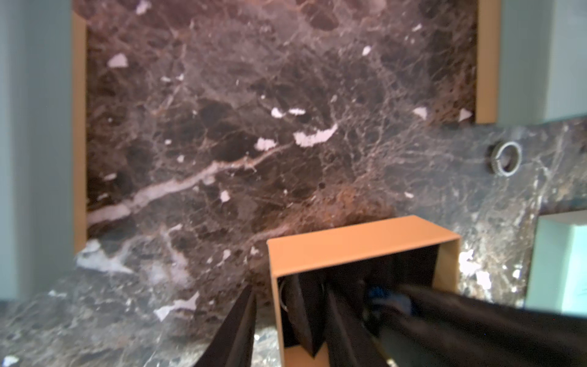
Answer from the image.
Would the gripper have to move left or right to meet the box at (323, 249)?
right

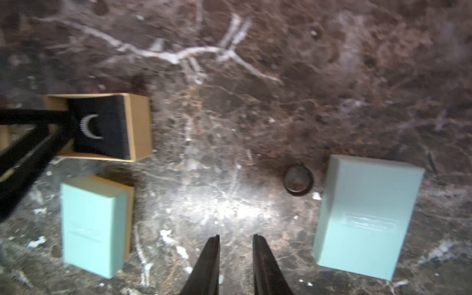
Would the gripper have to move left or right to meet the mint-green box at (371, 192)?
right

